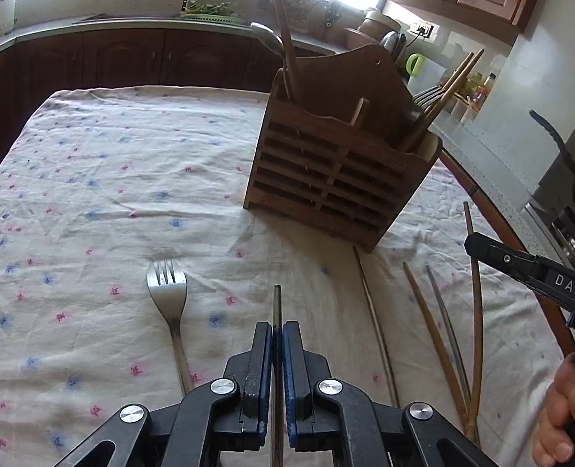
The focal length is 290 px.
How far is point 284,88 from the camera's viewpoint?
21.2cm

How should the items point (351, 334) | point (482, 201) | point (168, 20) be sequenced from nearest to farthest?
point (351, 334) → point (482, 201) → point (168, 20)

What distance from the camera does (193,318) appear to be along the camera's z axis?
193mm

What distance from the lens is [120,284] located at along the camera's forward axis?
190 millimetres

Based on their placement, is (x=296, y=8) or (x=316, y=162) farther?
(x=296, y=8)

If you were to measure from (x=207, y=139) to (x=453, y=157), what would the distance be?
56.1 centimetres

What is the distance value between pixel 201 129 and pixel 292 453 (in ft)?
1.258

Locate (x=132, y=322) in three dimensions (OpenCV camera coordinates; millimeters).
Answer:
(-105, 59, 174)

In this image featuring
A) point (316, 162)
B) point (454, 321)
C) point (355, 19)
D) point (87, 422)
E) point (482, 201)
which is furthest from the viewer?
point (355, 19)

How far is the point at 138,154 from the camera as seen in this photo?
30.1cm

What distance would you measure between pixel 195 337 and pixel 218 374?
3.0 cm

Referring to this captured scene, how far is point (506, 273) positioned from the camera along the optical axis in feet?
0.540

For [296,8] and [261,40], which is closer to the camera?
[261,40]

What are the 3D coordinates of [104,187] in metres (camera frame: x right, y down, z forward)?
(-0.180, -0.049, 0.250)

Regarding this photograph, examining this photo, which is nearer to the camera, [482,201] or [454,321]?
[454,321]

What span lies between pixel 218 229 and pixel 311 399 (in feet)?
0.681

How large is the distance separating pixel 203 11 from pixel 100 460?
1.450 metres

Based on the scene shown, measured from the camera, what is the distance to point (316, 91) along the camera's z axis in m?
0.258

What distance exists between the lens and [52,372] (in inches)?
5.01

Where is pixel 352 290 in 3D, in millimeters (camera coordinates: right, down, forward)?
(59, 50, 257)

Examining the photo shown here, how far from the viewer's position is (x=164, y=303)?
0.596ft

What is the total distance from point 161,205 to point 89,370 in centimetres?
16.1

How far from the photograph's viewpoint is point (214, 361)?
0.577 feet
